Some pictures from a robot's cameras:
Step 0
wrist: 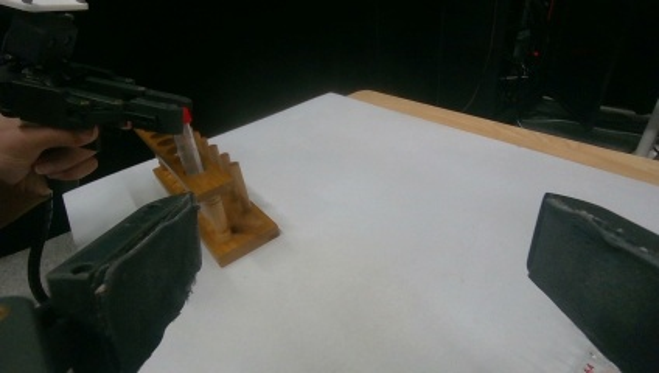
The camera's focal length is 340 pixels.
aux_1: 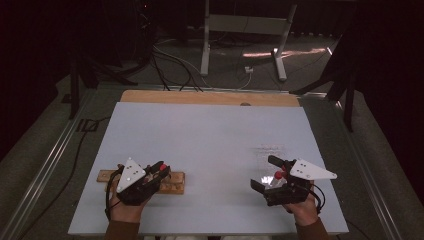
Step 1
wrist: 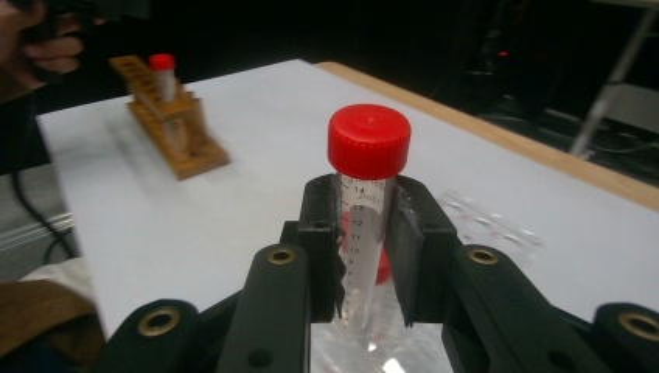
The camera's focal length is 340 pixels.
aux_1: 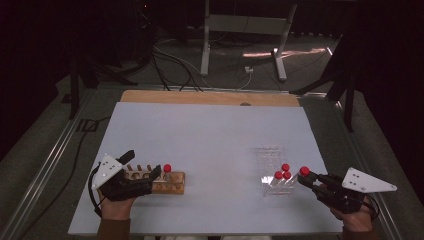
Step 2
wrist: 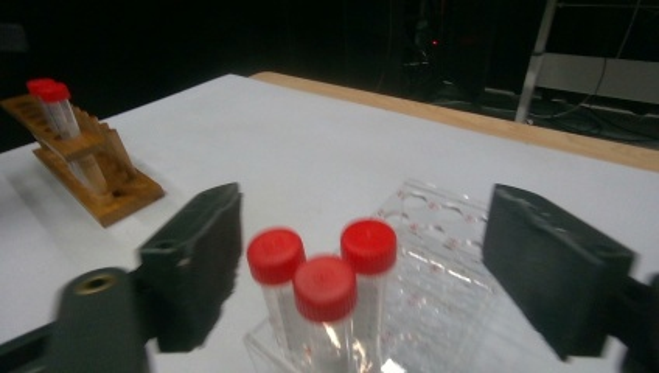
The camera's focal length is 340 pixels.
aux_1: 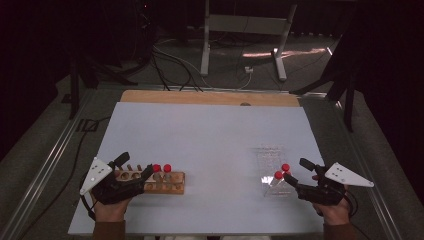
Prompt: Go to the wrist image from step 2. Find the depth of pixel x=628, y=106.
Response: 1.714 m, roughly.

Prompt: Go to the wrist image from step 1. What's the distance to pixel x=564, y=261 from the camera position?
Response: Estimated at 0.312 m.

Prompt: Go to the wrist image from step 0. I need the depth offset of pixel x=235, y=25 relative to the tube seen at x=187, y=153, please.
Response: Just about 0.823 m.

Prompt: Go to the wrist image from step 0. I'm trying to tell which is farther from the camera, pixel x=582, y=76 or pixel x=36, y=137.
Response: Pixel x=582, y=76 is more distant.

